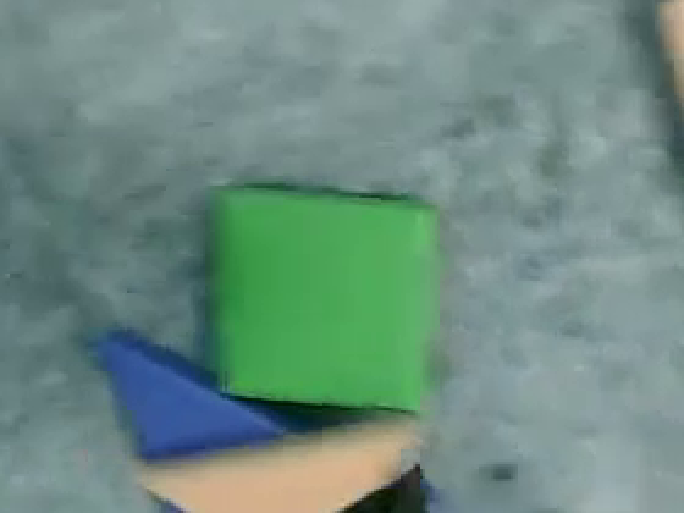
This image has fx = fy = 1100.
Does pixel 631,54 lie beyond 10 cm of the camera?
yes

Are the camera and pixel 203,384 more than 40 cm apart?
no

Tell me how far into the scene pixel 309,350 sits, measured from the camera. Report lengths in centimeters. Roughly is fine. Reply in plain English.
The camera is separated from pixel 309,350 by 19 cm.

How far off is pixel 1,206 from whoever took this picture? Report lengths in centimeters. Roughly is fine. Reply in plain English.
From the look of it, pixel 1,206 is 20 cm from the camera.

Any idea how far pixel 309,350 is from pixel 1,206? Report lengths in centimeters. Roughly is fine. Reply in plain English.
The vector from pixel 309,350 to pixel 1,206 has a length of 6 cm.

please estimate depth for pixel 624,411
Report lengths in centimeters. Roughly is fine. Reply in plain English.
Pixel 624,411 appears at a camera distance of 19 cm.

